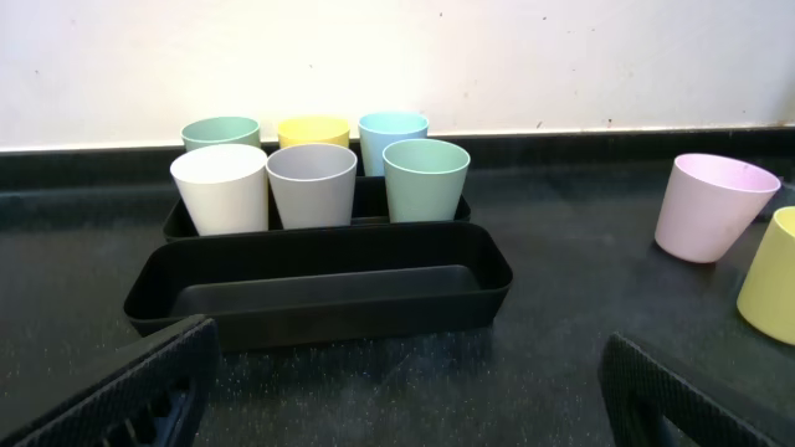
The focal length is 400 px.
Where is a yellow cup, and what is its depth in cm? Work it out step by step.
Position in the image: (304, 129)
Edges: (278, 132), (349, 131)
Apparent size = √((349 − 278)² + (132 − 131)²) = 71 px
Real size ≈ 7.1 cm
Depth = focal length × real size ÷ apparent size = 400 × 7.1 ÷ 71 = 40.0 cm
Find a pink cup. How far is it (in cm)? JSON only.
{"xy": [722, 188], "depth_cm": 32.7}
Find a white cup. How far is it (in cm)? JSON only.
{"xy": [205, 165], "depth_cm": 34.4}
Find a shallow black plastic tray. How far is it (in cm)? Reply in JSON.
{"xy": [370, 210], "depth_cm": 41.3}
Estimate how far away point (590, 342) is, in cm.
29.0
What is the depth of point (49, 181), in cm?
45.4
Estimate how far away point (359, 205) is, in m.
0.41
